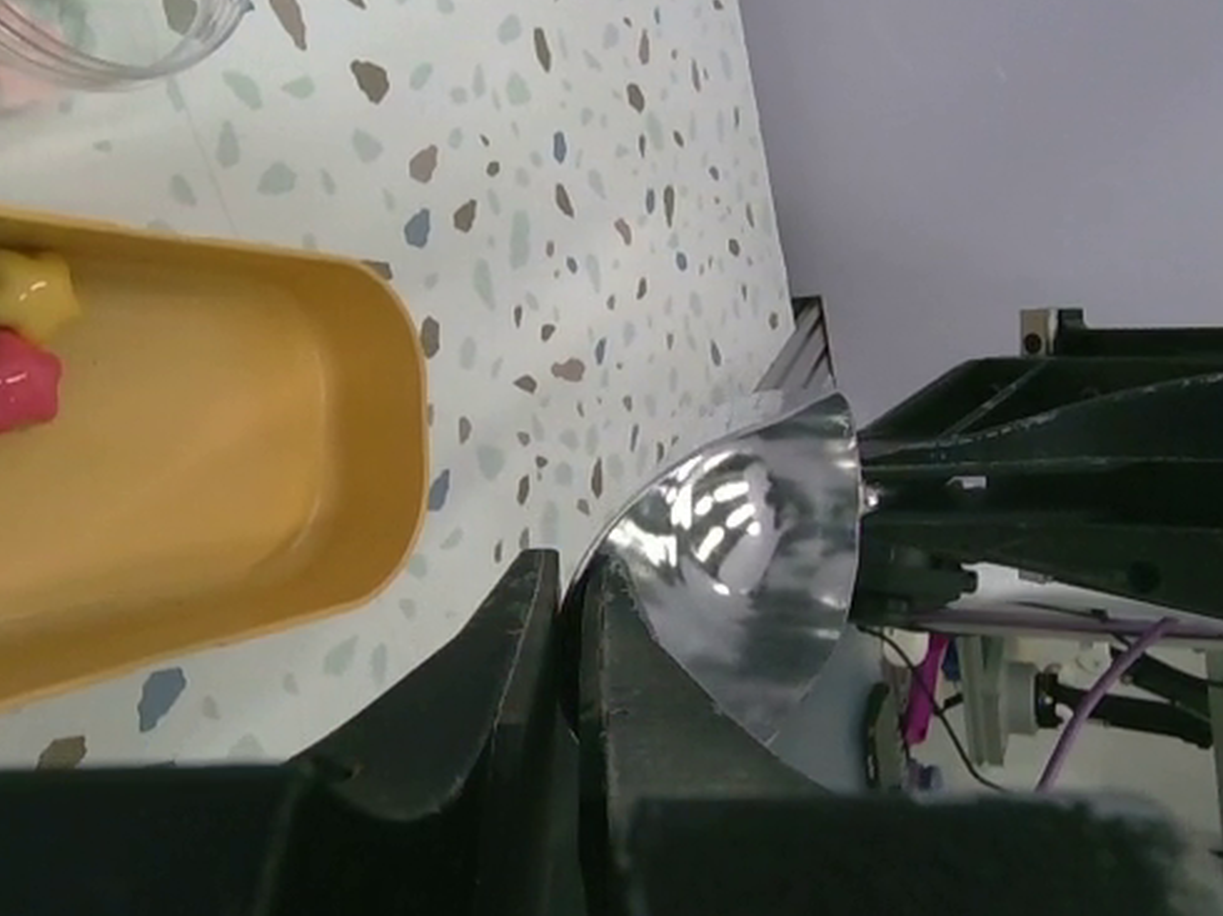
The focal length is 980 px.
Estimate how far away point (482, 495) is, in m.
0.411
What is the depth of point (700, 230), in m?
0.626
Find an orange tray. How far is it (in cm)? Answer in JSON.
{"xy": [223, 487], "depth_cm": 28.8}
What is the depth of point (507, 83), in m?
0.435
